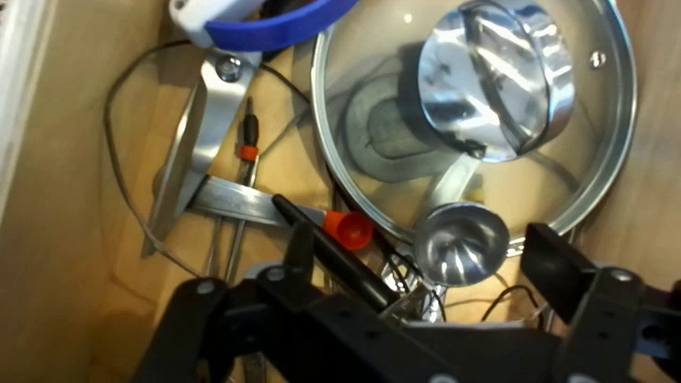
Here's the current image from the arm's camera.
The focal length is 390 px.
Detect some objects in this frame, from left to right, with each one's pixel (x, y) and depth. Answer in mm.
1. black cable: [387, 250], 206 mm
2. metal measuring scoop: [460, 244], 173 mm
3. glass pot lid: [522, 110], 165 mm

